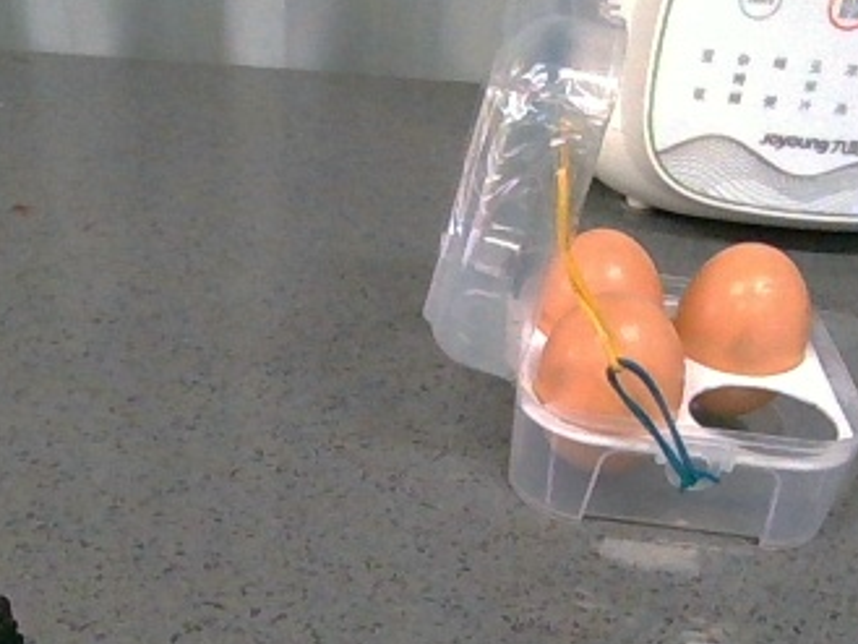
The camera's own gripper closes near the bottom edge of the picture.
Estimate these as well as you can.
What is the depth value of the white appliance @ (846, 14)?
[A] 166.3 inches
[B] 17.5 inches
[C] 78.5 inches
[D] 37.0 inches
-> B
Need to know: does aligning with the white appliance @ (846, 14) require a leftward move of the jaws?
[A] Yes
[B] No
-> B
